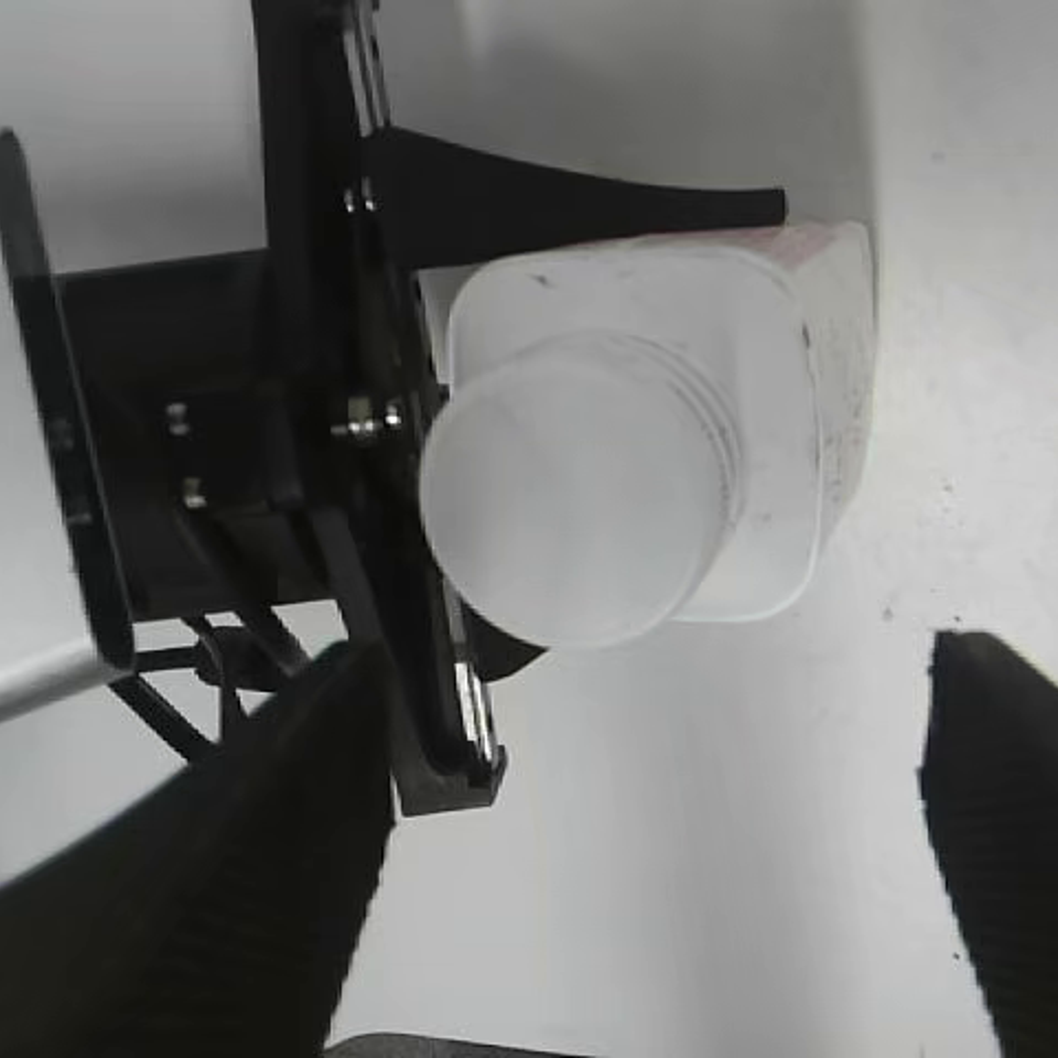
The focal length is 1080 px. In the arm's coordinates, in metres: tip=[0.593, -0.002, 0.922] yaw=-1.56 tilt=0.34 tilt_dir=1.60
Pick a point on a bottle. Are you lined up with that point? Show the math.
Bottle: pixel (787, 422)
Where the gripper would land: (762, 530)
Error right in the picture: about 0.001 m
Error up in the picture: about 0.015 m
Picture right, in the arm's axes = (cos(yaw), sin(yaw)) = (cos(-1.56), sin(-1.56)) = (0.011, -1.000)
Picture up, in the arm's axes = (-sin(yaw), cos(yaw)) = (1.000, 0.011)
Move = error right * picture right + error up * picture up = 0.001 * (0.011, -1.000) + 0.015 * (1.000, 0.011) = (0.015, -0.001) m
Goal = tip + move = (0.593, -0.002) + (0.015, -0.001) = (0.608, -0.003) m
Length of the move = sqrt(0.015^2 + (-0.001)^2) = 0.015 m
Lined up (within 0.02 m)? 0.015 < 0.02, so yes
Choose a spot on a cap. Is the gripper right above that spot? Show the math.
Cap: pixel (574, 488)
Where the gripper would land: (762, 530)
Error right in the picture: about -0.021 m
Error up in the picture: about 0.013 m
Picture right, in the arm's axes = (cos(yaw), sin(yaw)) = (cos(-1.56), sin(-1.56)) = (0.011, -1.000)
Picture up, in the arm's axes = (-sin(yaw), cos(yaw)) = (1.000, 0.011)
Move = error right * picture right + error up * picture up = -0.021 * (0.011, -1.000) + 0.013 * (1.000, 0.011) = (0.013, 0.021) m
Goal = tip + move = (0.593, -0.002) + (0.013, 0.021) = (0.606, 0.019) m
Length of the move = sqrt(0.013^2 + 0.021^2) = 0.025 m
Lined up (within 0.02 m)? 0.025 >= 0.02, so no
